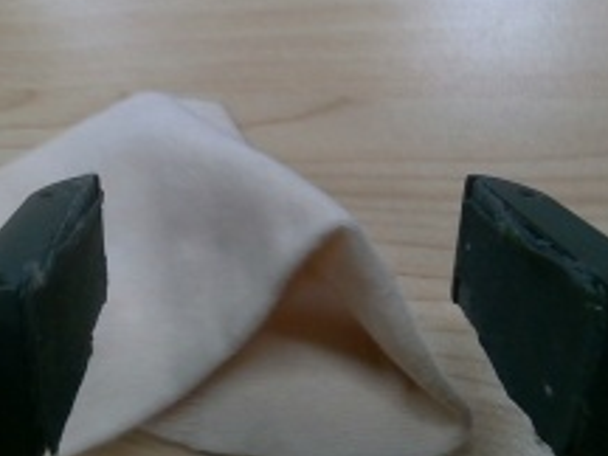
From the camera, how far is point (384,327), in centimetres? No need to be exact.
The depth is 13 cm.
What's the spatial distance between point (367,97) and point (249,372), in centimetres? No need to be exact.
Best guess: 8 cm.
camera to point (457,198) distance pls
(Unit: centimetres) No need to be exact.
Looks like 15 cm.
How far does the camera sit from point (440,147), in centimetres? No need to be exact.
Its depth is about 15 cm.
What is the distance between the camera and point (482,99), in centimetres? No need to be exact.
Roughly 16 cm.
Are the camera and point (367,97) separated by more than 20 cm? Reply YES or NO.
NO
